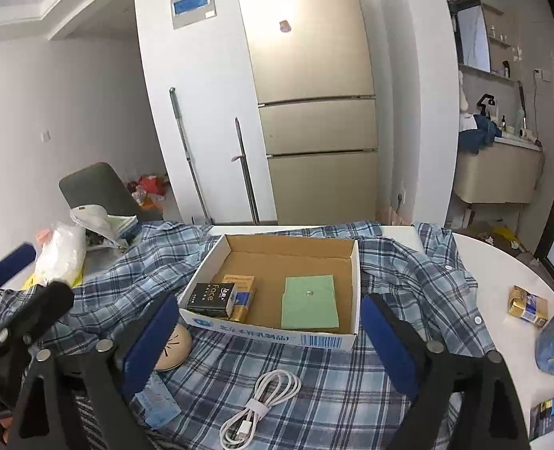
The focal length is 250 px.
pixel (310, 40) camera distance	32.3 in
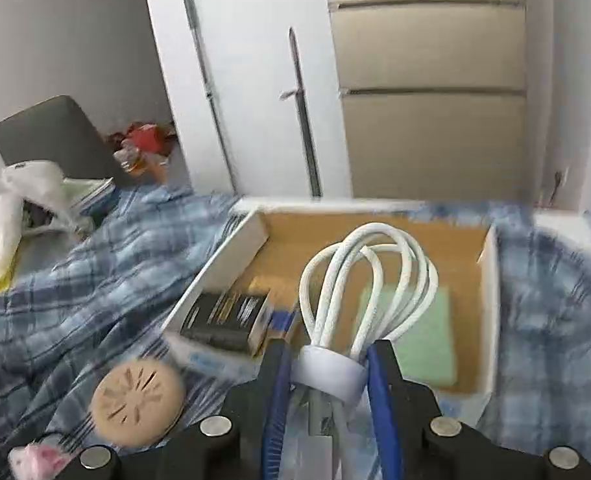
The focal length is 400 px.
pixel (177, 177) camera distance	103.8 in
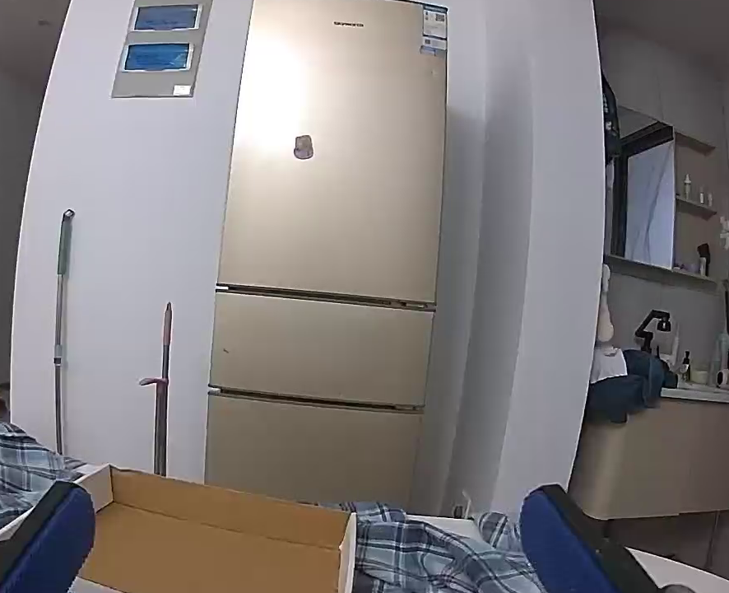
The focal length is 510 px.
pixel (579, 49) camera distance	52.7 in
